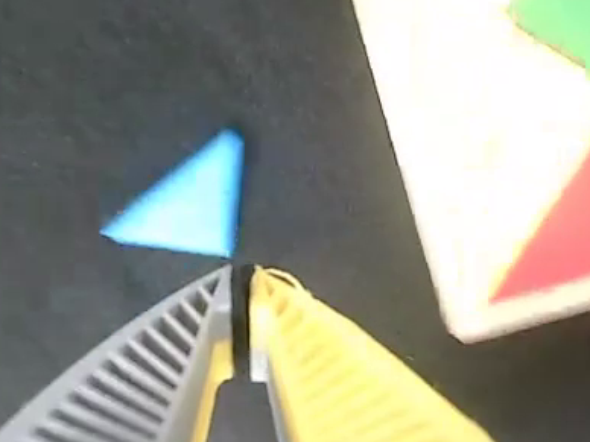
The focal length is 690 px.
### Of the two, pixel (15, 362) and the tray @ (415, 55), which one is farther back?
Pixel (15, 362).

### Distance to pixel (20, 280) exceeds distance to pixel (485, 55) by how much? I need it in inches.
1.1 inches.

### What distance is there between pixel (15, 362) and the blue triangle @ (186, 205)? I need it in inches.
3.1 inches.

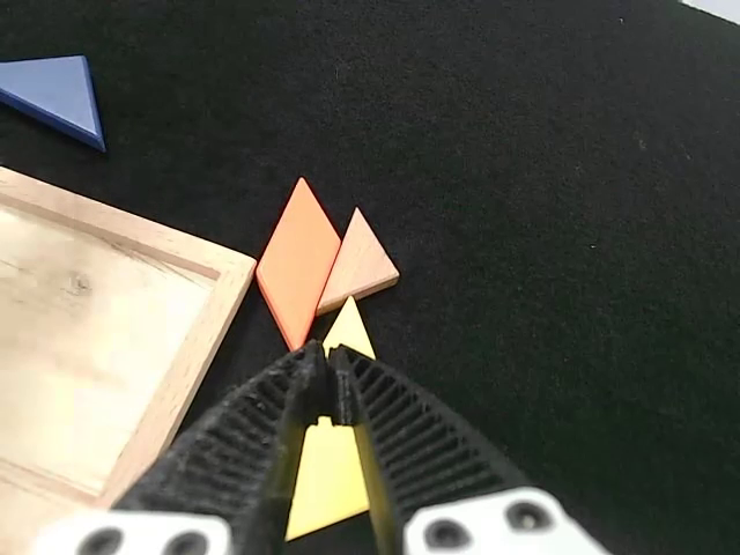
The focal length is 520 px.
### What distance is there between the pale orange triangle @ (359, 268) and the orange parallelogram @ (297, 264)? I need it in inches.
0.9 inches.

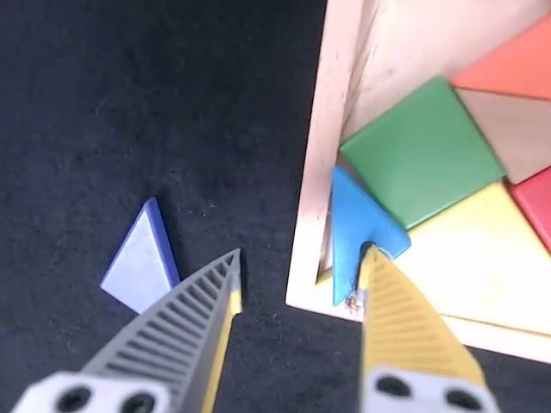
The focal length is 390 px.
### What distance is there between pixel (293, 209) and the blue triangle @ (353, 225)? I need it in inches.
1.0 inches.

